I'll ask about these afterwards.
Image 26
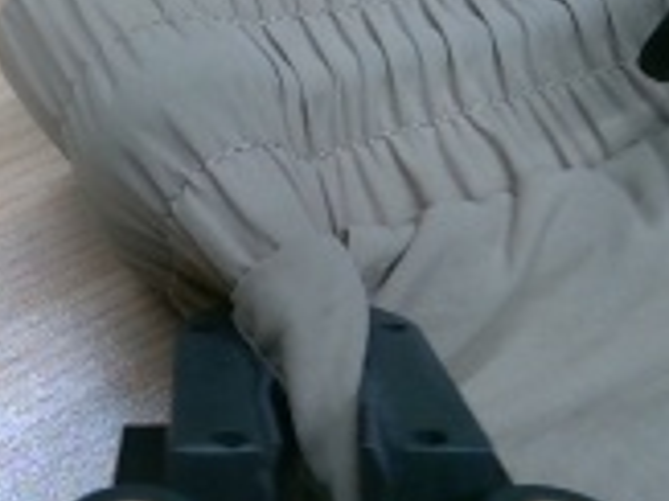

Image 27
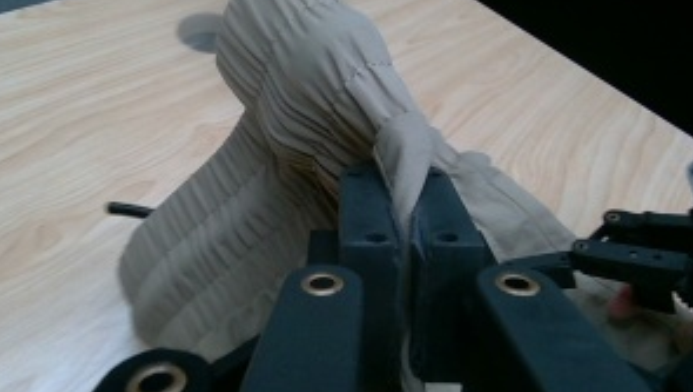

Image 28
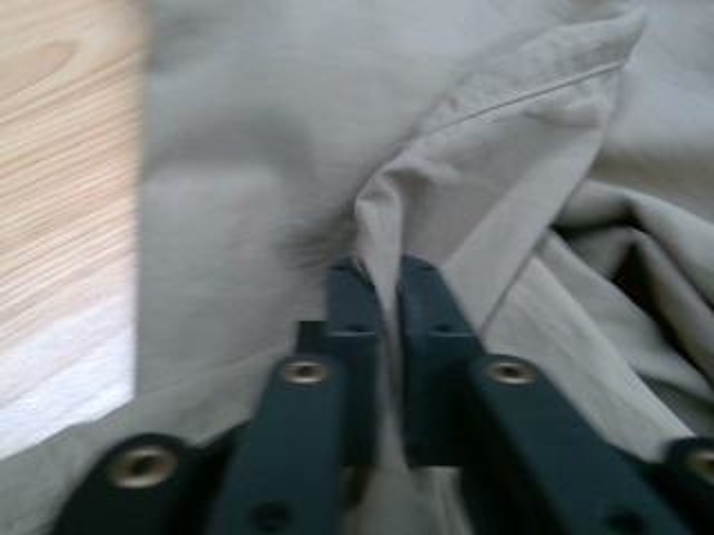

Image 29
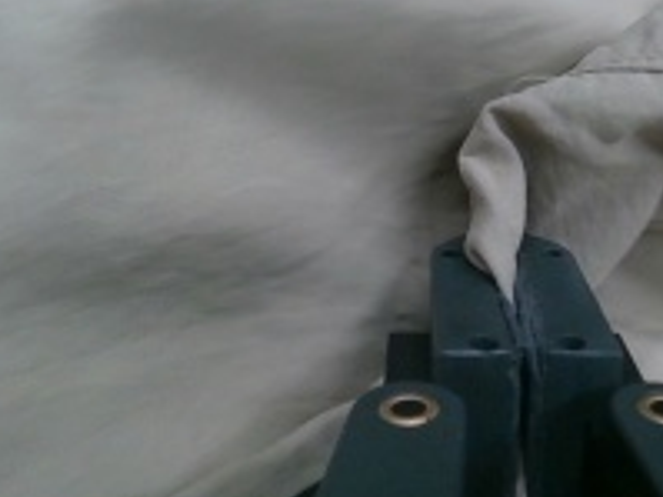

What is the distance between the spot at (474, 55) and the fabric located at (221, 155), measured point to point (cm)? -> Around 4.8cm.
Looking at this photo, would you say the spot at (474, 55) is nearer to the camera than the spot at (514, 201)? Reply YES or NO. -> NO
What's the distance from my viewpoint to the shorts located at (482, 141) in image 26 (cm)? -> 14.0cm from the camera.
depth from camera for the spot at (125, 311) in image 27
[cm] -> It's roughly 23.3cm from the lens.
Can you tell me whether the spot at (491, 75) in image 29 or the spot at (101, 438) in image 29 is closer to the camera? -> The spot at (101, 438) in image 29, I think.
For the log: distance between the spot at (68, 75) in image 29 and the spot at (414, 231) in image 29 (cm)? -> Roughly 5.8cm in a straight line.
